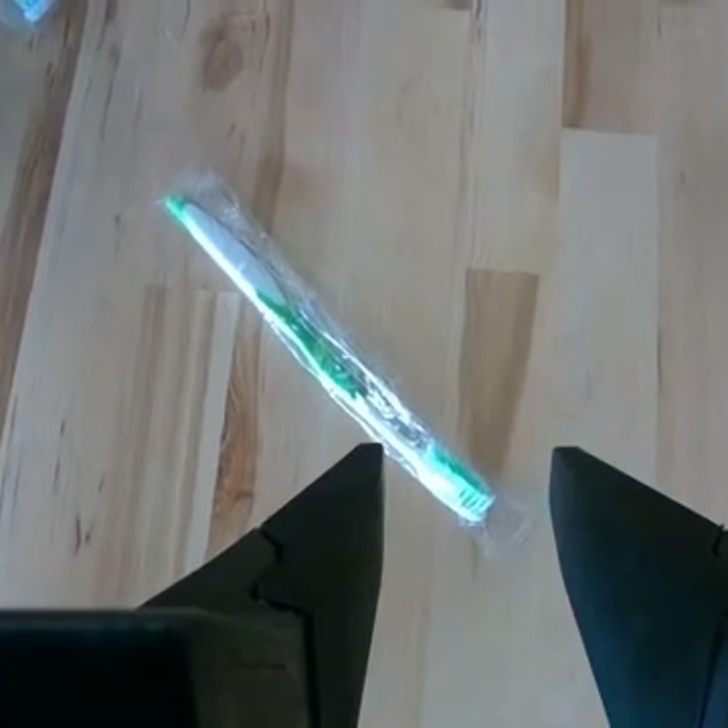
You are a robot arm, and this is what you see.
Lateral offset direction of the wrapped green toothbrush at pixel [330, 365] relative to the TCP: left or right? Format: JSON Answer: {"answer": "left"}
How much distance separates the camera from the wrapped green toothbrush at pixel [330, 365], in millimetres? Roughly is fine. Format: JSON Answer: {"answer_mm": 261}
